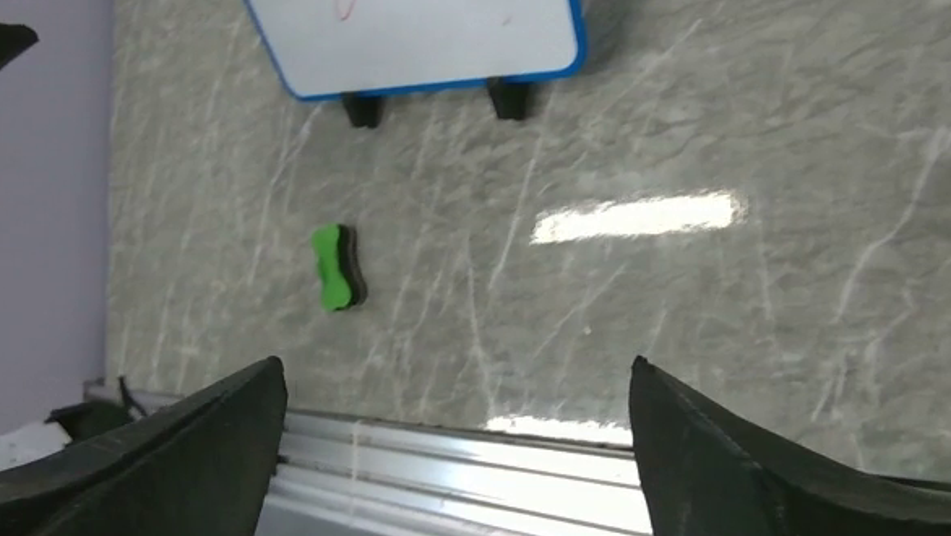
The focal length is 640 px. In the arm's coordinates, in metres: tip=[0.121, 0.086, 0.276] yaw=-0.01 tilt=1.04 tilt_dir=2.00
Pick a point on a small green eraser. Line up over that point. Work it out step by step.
Small green eraser: at (343, 289)
Where the gripper would land: (750, 335)
Gap right in the image ≈ -0.316 m
Gap up in the image ≈ 0.033 m
Image right, in the arm's axes = (cos(yaw), sin(yaw)) = (cos(-0.01), sin(-0.01)) = (1.000, -0.010)
Image up, in the arm's axes = (-sin(yaw), cos(yaw)) = (0.010, 1.000)
Move = gap right · image right + gap up · image up = -0.316 · (1.000, -0.010) + 0.033 · (0.010, 1.000) = (-0.316, 0.036) m
Goal = tip + move = (0.121, 0.086) + (-0.316, 0.036) = (-0.195, 0.122) m
Distance to move = √((-0.316)² + 0.036²) = 0.318 m
Lined up to begin with (within 0.02 m)? 0.318 ≥ 0.02, so no
